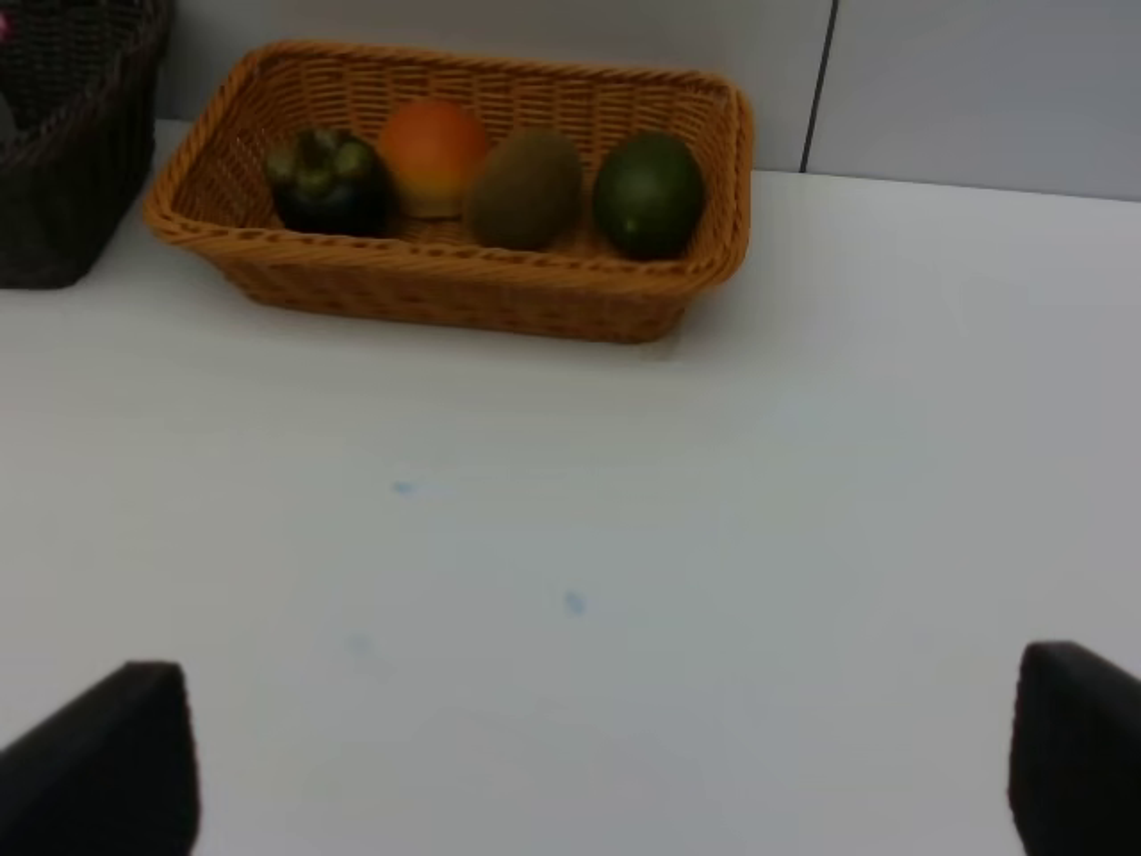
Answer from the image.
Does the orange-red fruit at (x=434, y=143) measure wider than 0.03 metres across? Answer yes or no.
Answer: yes
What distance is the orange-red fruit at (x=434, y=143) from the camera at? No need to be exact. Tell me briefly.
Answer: About 0.61 metres.
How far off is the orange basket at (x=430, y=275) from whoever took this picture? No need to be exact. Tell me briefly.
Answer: Maybe 0.52 metres.
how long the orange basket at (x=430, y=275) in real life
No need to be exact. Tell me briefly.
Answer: Looks like 0.30 metres.
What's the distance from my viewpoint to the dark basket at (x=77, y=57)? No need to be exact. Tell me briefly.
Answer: I'd estimate 0.68 metres.
